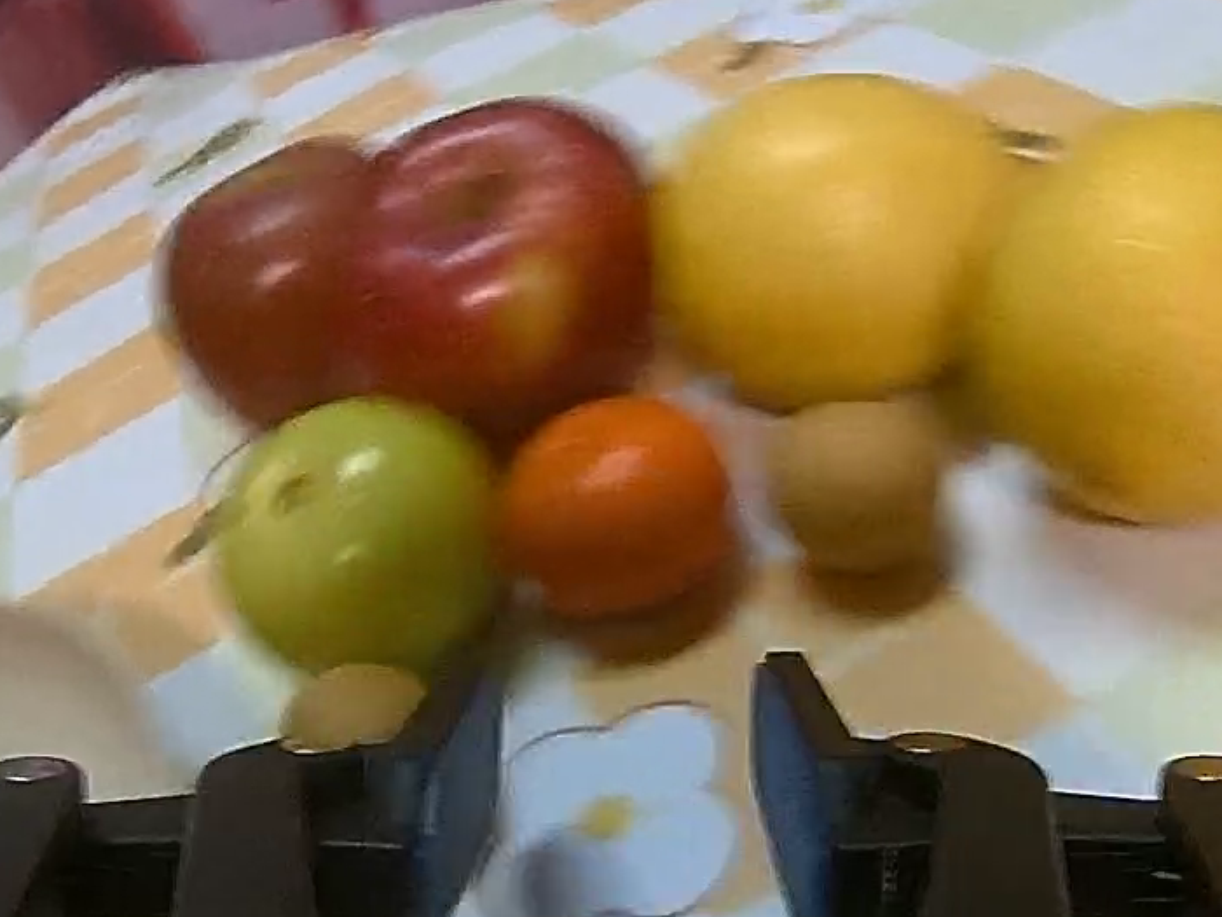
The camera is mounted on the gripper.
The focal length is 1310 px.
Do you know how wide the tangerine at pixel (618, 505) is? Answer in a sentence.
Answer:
A gripper closing on the tangerine at pixel (618, 505) needs an opening of about 3.6cm.
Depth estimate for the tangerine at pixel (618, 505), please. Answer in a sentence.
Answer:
Looking through the camera, the tangerine at pixel (618, 505) is about 18.8cm away.
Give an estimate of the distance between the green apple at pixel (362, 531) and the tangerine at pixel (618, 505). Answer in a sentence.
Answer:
Between the green apple at pixel (362, 531) and the tangerine at pixel (618, 505), the distance is 3.8cm.
